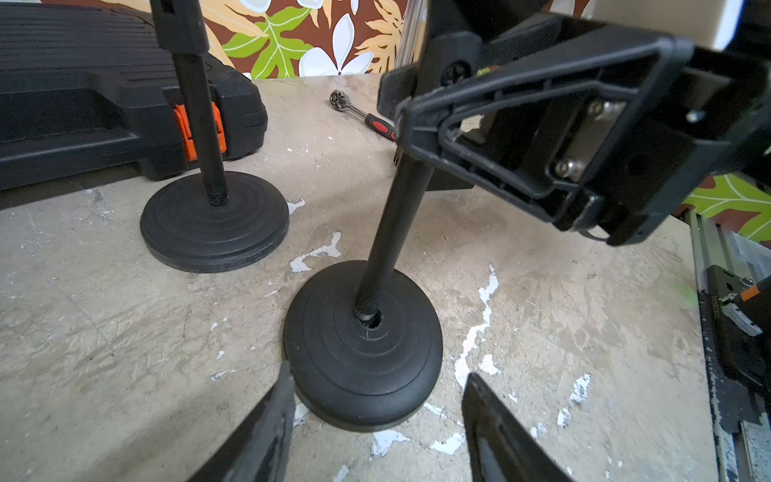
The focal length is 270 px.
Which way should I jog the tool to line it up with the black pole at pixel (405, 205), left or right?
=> right
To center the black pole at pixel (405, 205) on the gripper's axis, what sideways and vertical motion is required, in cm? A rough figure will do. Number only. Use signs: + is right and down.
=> [1, -4]
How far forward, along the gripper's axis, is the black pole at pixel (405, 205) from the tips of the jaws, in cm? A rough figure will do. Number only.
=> 6
